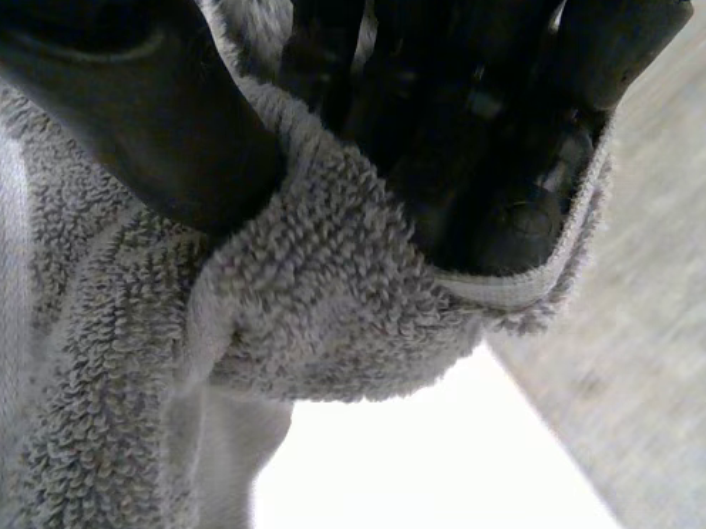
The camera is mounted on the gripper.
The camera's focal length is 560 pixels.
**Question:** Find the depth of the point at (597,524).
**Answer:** 0.573 meters

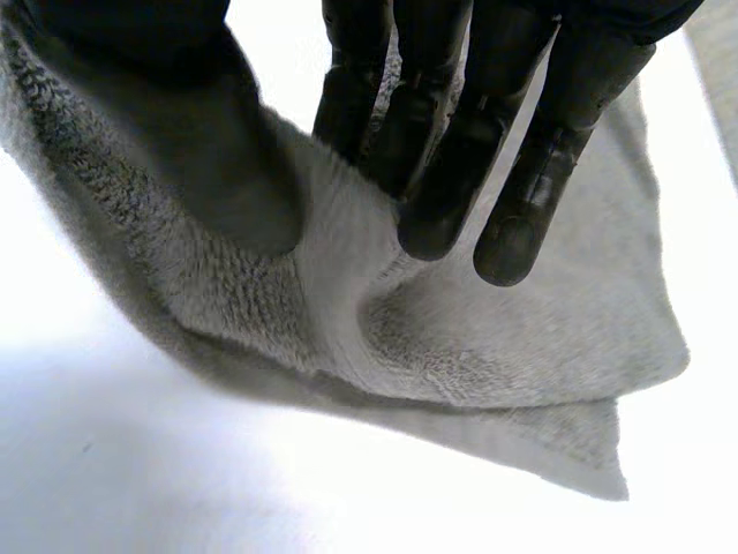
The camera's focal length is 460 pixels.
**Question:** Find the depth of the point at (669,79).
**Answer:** 0.611 meters

